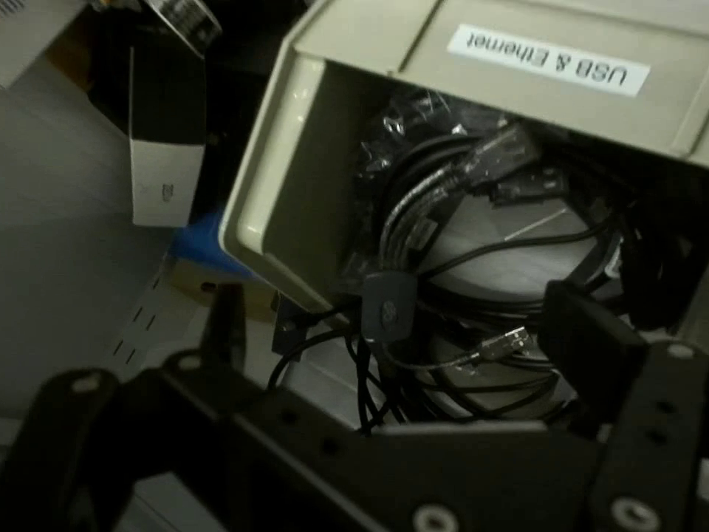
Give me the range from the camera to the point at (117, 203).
21.1 inches
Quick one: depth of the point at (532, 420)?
3.6 inches
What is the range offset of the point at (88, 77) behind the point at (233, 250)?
7.0 inches
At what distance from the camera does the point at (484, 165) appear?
11.0 inches
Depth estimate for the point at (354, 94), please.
11.5 inches
